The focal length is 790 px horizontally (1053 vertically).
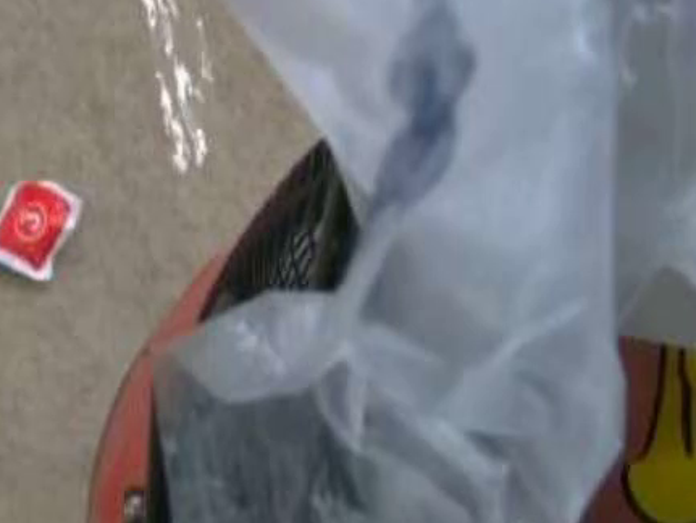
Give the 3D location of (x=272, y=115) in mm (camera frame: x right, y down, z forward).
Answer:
(-56, -79, 585)

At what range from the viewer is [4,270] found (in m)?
0.458

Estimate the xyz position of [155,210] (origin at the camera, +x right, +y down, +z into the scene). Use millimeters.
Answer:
(-127, -26, 516)

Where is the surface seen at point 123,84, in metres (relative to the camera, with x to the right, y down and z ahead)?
(-0.155, -0.092, 0.540)

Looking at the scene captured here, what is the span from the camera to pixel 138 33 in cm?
56.1

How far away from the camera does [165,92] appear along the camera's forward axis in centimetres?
55.2

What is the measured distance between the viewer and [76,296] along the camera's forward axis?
47.2 centimetres

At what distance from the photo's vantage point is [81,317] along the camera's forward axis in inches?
18.46

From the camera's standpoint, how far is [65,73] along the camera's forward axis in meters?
0.524

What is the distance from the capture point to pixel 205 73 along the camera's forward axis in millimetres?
572

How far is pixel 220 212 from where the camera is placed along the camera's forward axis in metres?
0.536

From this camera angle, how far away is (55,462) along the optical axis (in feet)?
1.418

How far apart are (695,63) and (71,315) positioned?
1.332ft
